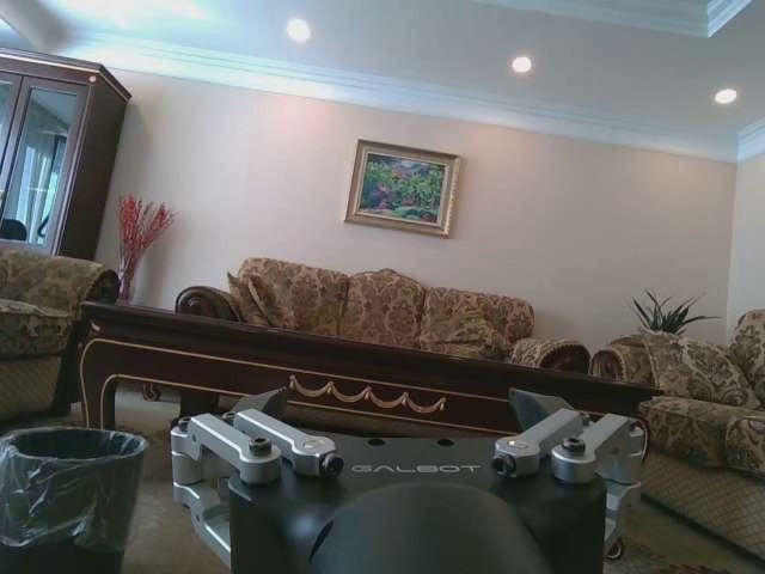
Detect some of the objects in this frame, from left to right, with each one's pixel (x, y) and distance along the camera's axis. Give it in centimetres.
floral cushion: [25, 329], 157.6 cm
floral cushion: [34, 278], 191.9 cm
floral sofa: [42, 295], 188.6 cm
dark wood cabinet: [61, 118], 311.3 cm
black trash can: [68, 495], 73.8 cm
floral cushion: [250, 311], 262.8 cm
floral cushion: [288, 295], 307.0 cm
floral cushion: [384, 306], 312.6 cm
floral sofa: [384, 306], 312.6 cm
framed painting: [402, 188], 350.9 cm
floral cushion: [473, 336], 291.2 cm
floral cushion: [510, 318], 310.4 cm
floral cushion: [531, 352], 260.7 cm
green potted plant: [655, 315], 326.4 cm
floral cushion: [681, 367], 202.9 cm
floral cushion: [693, 431], 163.6 cm
floral sofa: [705, 463], 159.0 cm
floral cushion: [747, 346], 221.3 cm

